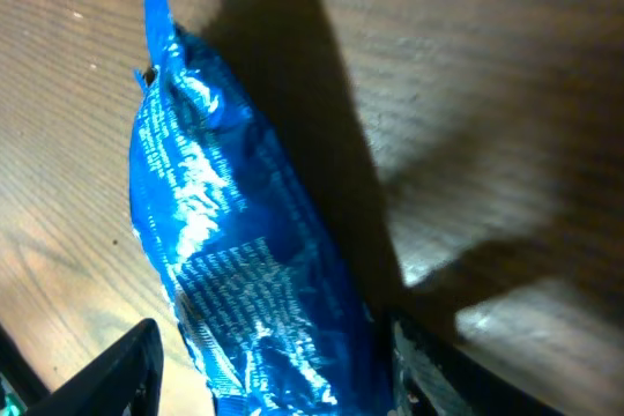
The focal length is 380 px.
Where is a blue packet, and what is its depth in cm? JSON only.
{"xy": [269, 310], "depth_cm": 7.9}
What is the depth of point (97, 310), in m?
0.205
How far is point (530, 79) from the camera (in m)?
0.062
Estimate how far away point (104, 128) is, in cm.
14.2
